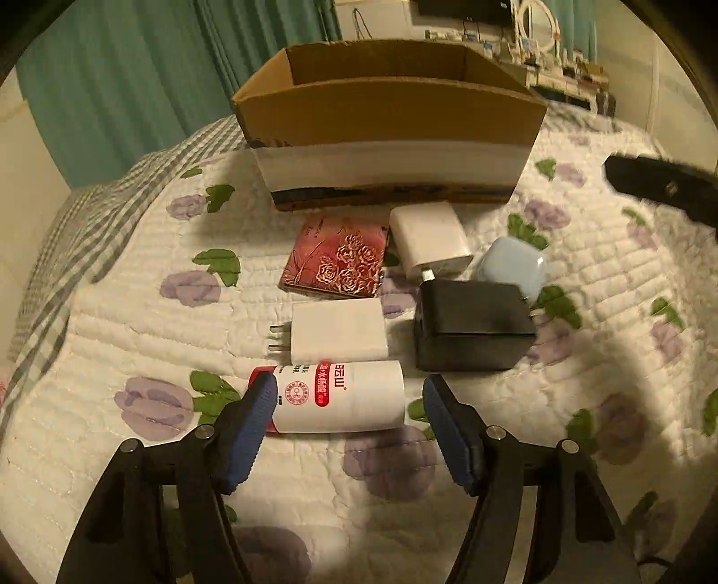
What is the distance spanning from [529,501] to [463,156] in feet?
0.736

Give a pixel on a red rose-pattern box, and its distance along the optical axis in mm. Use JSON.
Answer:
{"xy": [337, 256], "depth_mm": 194}

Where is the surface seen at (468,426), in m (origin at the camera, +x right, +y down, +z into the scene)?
(0.038, 0.038, 0.076)

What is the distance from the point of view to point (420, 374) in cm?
15.3

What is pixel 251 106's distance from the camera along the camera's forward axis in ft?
0.435

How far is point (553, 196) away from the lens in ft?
0.670

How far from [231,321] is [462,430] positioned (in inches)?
5.74

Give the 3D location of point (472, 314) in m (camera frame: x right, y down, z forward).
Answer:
(0.063, 0.004, 0.131)

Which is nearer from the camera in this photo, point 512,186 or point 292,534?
point 292,534

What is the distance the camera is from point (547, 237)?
0.181 metres

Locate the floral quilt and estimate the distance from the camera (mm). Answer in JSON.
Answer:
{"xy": [584, 279], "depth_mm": 157}

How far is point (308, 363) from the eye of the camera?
142mm

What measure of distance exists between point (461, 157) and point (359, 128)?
78 mm

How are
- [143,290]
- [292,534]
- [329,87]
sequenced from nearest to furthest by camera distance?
[292,534]
[329,87]
[143,290]

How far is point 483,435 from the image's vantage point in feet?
0.236

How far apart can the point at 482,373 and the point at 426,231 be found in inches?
4.06

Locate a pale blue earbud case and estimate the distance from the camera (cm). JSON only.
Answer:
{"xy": [514, 265], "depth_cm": 16.8}

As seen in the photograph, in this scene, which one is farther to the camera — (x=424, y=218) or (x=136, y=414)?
(x=424, y=218)

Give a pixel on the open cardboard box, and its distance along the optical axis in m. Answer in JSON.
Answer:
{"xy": [391, 121], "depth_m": 0.147}

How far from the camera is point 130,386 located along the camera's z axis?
0.362ft

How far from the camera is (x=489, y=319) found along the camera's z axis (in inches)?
5.06

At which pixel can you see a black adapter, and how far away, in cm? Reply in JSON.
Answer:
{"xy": [471, 326], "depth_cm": 12.8}
